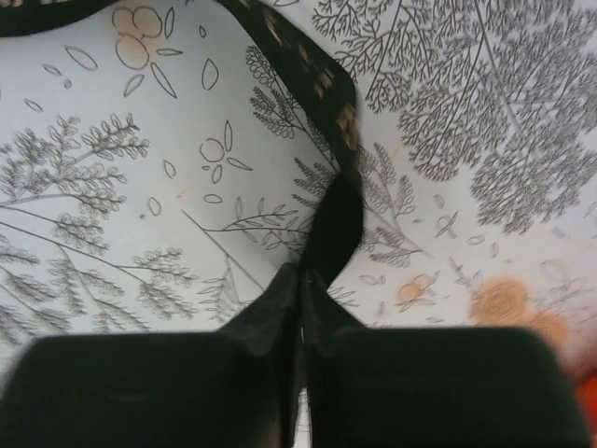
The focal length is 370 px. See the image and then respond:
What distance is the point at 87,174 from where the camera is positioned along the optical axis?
12.2 centimetres

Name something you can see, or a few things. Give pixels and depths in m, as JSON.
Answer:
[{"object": "ribbon", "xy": [328, 103], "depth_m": 0.123}]

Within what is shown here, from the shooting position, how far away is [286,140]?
0.128 metres

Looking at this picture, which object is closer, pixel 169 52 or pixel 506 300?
pixel 169 52

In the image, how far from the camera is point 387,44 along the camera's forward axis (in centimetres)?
11.9

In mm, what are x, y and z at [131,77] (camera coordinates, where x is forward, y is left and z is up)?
(111, 50, 45)

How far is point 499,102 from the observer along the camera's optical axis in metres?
0.134

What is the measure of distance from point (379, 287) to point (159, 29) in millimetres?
129

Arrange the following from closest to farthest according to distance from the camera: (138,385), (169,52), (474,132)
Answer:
(138,385) → (169,52) → (474,132)

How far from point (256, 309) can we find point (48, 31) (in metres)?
0.098

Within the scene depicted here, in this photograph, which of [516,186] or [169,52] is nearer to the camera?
[169,52]

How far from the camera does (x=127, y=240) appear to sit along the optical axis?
0.441 ft

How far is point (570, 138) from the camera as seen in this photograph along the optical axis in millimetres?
146

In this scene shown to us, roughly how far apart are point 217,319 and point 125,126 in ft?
0.281

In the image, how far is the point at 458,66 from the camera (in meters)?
0.126

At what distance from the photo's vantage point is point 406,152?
5.40 inches

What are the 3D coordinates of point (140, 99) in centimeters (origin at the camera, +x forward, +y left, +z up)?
(11.4, 4.9, 4.0)

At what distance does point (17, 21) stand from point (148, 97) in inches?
1.48
